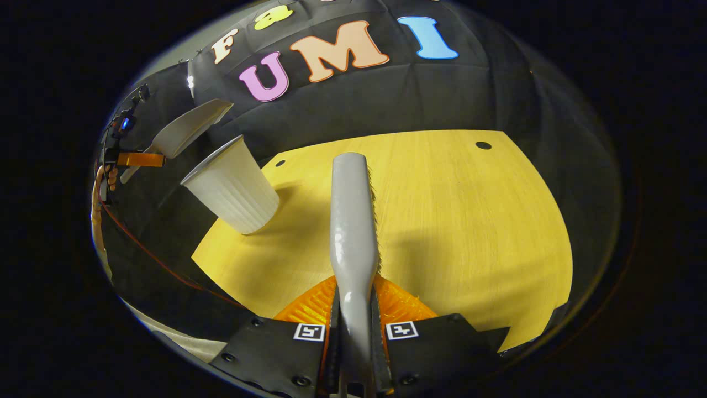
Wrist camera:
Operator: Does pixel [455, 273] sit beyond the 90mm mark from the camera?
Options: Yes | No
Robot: Yes
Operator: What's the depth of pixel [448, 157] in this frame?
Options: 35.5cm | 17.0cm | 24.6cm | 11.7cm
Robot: 35.5cm
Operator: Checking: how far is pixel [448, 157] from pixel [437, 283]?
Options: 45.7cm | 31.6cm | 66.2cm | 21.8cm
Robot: 31.6cm
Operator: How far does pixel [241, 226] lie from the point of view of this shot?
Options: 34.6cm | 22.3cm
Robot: 34.6cm
